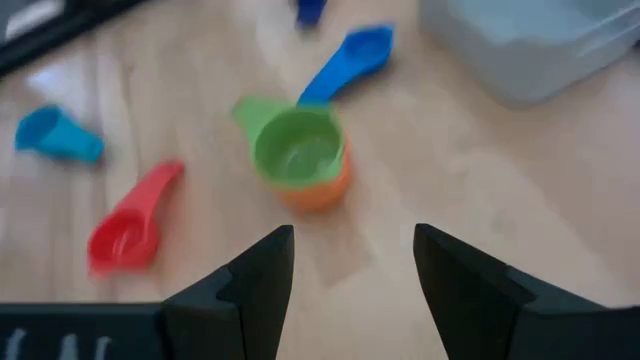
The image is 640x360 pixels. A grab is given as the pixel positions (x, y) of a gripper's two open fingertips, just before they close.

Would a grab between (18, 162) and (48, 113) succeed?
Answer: No

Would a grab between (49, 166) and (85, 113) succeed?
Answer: Yes

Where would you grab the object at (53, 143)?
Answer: [[57, 165], [87, 115]]

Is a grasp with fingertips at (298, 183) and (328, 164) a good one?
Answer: No

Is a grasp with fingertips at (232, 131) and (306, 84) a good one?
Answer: No

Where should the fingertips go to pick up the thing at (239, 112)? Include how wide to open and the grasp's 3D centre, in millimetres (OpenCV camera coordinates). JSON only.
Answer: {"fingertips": [[268, 192], [349, 140]], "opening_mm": 90, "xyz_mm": [-11, -15, 305]}

